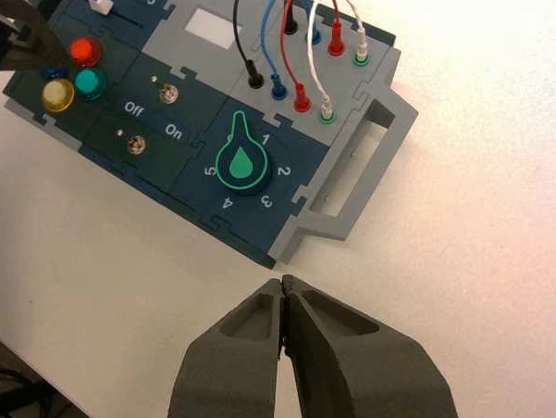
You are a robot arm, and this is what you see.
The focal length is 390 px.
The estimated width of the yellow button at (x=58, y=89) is 2.9 centimetres.
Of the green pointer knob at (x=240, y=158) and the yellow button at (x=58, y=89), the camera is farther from the yellow button.
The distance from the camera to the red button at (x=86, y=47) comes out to 36.2 centimetres.
